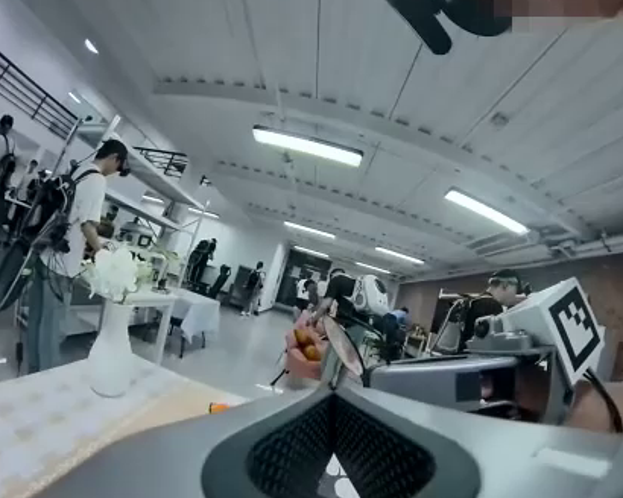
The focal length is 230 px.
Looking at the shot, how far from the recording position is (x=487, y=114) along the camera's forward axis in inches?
60.27

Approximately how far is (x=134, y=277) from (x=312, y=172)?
11.521 ft

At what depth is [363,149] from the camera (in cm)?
269.4

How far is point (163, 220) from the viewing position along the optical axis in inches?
101.24

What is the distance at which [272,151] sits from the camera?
335.0 cm

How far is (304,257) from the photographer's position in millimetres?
5011

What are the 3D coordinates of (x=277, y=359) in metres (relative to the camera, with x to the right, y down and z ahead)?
(-0.533, 1.626, 3.170)

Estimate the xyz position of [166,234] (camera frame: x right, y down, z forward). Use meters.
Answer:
(-2.241, -0.260, 3.308)

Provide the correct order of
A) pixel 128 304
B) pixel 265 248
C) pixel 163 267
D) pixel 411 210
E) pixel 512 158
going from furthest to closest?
pixel 265 248 → pixel 411 210 → pixel 163 267 → pixel 512 158 → pixel 128 304

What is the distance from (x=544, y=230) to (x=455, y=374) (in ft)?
13.739

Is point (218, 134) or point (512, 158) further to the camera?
point (218, 134)

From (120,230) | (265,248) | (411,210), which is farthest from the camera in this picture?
(265,248)

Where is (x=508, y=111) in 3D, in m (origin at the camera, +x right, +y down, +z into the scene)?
(1.579, -1.202, 1.392)

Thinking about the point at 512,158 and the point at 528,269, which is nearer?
the point at 512,158

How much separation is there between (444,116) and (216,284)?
385.5 centimetres

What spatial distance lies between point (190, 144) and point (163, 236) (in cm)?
148.1

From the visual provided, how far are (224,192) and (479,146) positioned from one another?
4.554 metres

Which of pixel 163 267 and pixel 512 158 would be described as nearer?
pixel 512 158

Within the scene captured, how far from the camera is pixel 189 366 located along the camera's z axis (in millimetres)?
2104

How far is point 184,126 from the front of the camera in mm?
3079

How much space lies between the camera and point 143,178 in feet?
8.110

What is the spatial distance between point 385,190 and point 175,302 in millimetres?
3229

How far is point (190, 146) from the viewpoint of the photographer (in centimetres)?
336.6
